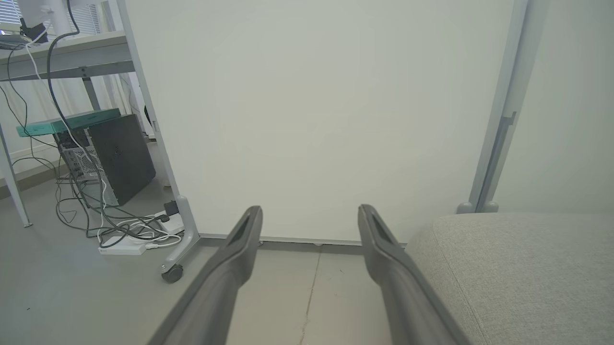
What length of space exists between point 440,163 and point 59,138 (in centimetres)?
168.2

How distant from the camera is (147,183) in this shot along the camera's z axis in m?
1.678

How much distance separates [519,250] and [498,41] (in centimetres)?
49.6

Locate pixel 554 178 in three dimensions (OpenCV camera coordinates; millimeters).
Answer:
(696, -40, 639)

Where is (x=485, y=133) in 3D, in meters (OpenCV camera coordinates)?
(0.473, -0.157, 0.619)

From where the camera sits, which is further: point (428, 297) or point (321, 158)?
point (321, 158)

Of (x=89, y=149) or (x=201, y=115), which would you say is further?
(x=89, y=149)

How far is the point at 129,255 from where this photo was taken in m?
0.944

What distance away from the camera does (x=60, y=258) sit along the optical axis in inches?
36.92

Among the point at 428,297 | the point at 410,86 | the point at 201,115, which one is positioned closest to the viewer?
the point at 428,297

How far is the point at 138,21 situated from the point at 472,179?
1025 mm

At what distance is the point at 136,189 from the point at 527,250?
6.230ft

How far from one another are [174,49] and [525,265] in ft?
2.871

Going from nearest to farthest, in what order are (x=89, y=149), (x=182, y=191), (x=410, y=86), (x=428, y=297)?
(x=428, y=297) < (x=410, y=86) < (x=182, y=191) < (x=89, y=149)

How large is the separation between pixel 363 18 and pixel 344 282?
73.4 centimetres

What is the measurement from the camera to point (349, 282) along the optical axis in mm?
762

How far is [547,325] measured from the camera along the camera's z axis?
0.230 metres

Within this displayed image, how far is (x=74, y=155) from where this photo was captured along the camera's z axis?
114.9cm

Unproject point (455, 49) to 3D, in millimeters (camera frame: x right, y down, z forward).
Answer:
(350, -340, 546)

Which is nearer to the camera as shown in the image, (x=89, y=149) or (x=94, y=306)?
(x=94, y=306)

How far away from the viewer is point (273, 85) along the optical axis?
63.7 cm

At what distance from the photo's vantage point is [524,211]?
2.283 ft

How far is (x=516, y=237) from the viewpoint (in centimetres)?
35.7
